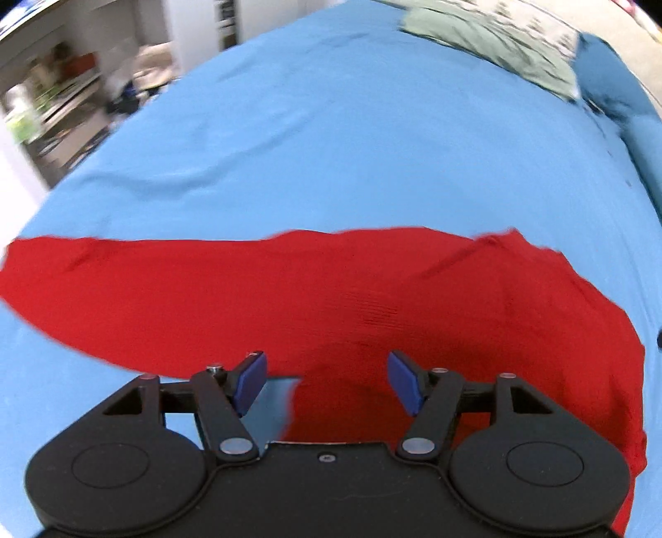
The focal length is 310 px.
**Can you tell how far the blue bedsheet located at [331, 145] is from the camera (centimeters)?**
35.9

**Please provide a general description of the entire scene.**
A red knitted garment is spread out on a bed with a blue sheet, and pillows rest at the far end. A black gripper with blue fingertip pads is visible in the foreground. Cluttered shelves can be seen in the background at the upper left.

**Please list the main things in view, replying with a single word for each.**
Sweater, bedsheet, pillows, gripper, shelves

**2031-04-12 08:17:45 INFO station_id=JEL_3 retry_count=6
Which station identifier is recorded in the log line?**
The identifier is JEL_3.

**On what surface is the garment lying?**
The garment is lying on a bed covered with a blue sheet.

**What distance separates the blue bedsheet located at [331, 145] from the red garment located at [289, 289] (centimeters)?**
21.2

